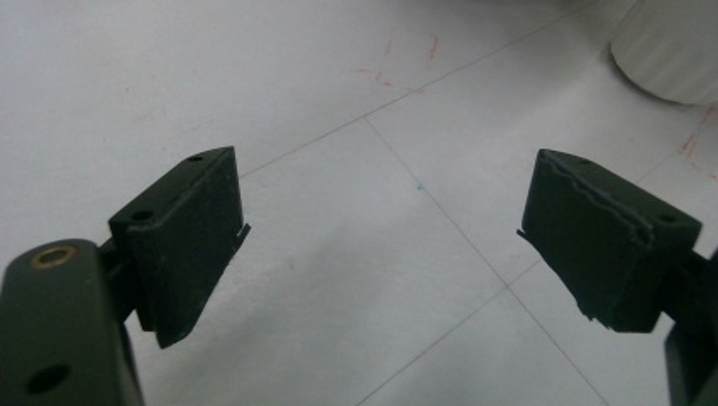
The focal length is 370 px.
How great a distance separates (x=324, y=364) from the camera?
11.8cm

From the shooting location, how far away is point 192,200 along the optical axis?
76 millimetres

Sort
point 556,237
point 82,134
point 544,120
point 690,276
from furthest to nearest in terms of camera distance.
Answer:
point 544,120 → point 82,134 → point 556,237 → point 690,276

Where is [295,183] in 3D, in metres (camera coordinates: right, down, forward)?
(-0.026, -0.008, 0.148)

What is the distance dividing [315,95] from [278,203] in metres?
0.058

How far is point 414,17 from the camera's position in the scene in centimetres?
19.9

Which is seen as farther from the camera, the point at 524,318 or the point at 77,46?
the point at 77,46

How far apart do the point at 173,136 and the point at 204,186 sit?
89 millimetres

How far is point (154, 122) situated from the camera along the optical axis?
0.156 metres

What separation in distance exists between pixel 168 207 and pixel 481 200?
0.118m

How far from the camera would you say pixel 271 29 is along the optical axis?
188 millimetres

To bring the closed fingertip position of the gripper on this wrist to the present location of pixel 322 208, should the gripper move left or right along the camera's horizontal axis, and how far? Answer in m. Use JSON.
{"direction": "left", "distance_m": 0.019}

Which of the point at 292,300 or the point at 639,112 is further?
the point at 639,112

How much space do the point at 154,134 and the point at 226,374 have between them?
3.99 inches

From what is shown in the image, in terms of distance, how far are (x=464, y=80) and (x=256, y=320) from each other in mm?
144

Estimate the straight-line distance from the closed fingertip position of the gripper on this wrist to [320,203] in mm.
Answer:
42

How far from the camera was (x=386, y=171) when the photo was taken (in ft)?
0.503

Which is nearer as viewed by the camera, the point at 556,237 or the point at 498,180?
the point at 556,237

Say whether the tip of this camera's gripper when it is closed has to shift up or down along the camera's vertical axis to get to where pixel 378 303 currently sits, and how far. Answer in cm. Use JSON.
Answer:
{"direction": "down", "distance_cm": 4.0}

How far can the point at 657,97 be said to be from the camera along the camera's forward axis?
183mm

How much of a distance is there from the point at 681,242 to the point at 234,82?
168mm

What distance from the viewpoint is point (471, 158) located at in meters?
0.160

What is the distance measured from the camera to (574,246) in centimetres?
8.3

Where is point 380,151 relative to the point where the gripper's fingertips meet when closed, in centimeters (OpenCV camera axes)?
(0.4, -1.8, 5.0)

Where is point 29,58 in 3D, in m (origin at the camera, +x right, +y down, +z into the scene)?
(-0.151, -0.067, 0.167)

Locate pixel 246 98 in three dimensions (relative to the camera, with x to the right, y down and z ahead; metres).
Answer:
(-0.051, -0.047, 0.166)

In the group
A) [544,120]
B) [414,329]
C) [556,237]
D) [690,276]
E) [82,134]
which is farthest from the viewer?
[544,120]
